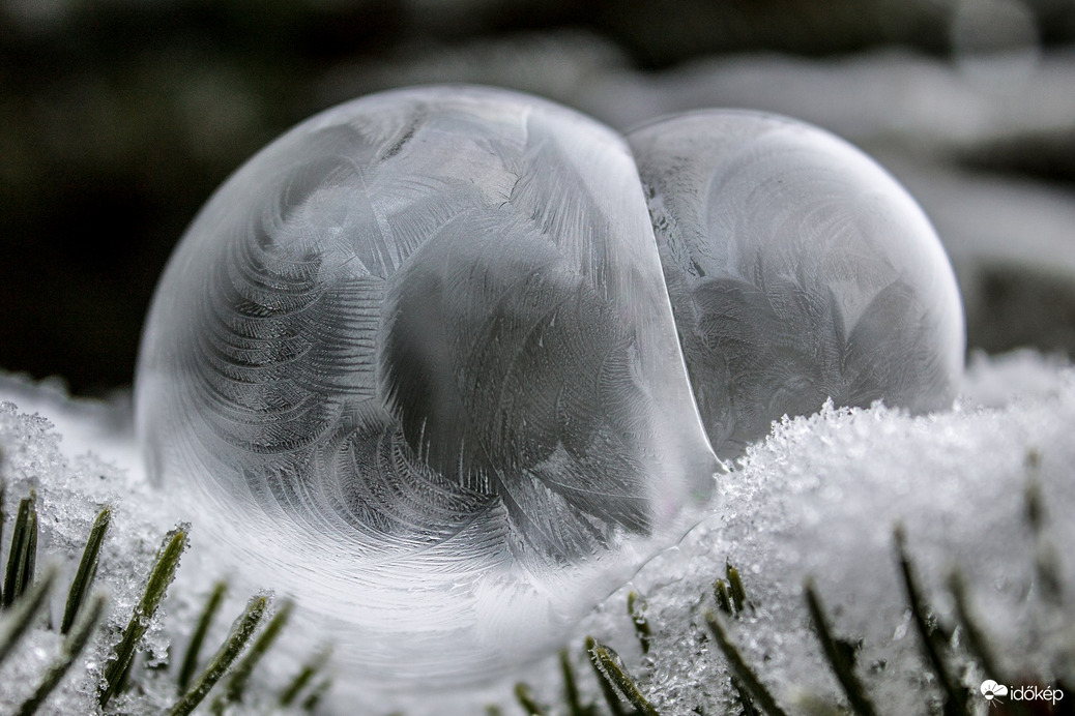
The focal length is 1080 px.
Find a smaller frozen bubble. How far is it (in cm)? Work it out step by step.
Position in the image: (795, 272)
Edge pixels: (660, 120), (918, 410)
Apparent span = sqrt((918 - 660)^2 + (410 - 120)^2) = 388 px
Physical span ≈ 3.5 cm
Depth = focal length * physical span / apparent span = 1080 * 3.5 / 388 = 9.7 cm
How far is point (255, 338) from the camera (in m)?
0.093
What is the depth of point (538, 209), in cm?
9.4
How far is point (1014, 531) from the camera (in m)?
0.076
